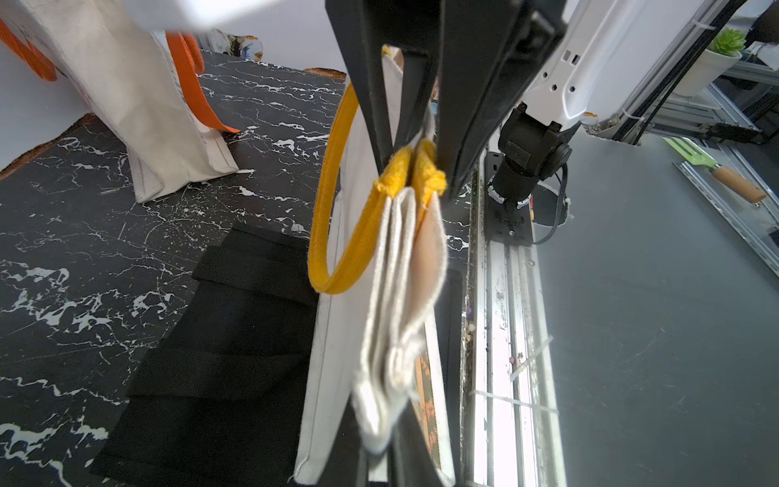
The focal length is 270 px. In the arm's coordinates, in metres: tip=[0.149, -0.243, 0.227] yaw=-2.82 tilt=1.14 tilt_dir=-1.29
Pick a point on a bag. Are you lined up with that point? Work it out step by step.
Bag: pixel (392, 315)
Where the gripper would land if lowered straight down: (381, 391)
Gap right in the image ≈ 0.000 m
Gap up in the image ≈ 0.013 m
Image right, in the arm's axes = (cos(yaw), sin(yaw)) = (cos(-2.82), sin(-2.82)) = (-0.949, -0.316)
Image up, in the arm's axes = (-sin(yaw), cos(yaw)) = (0.316, -0.949)
Move = gap right * image right + gap up * image up = 0.000 * (-0.949, -0.316) + 0.013 * (0.316, -0.949) = (0.004, -0.012) m
Goal = tip + move = (0.149, -0.243) + (0.004, -0.012) = (0.153, -0.255) m
Length of the move = sqrt(0.004^2 + (-0.012)^2) = 0.013 m
Lined up (within 0.02 m)? 0.013 < 0.02, so yes
